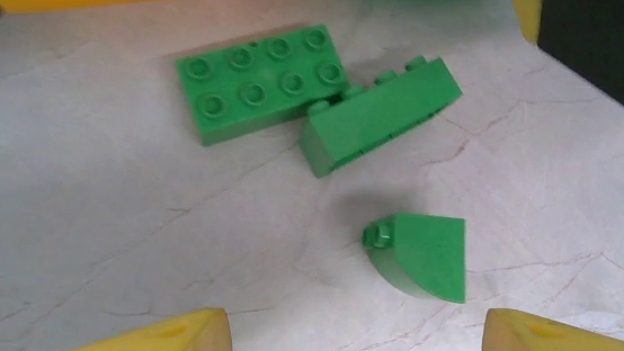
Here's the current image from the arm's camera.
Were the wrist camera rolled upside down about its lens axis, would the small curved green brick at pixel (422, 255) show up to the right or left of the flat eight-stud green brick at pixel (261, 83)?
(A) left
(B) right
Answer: A
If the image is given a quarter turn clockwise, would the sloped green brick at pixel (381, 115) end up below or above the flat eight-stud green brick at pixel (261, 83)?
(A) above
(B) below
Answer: B
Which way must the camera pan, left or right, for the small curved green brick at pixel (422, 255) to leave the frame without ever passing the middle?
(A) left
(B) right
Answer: A
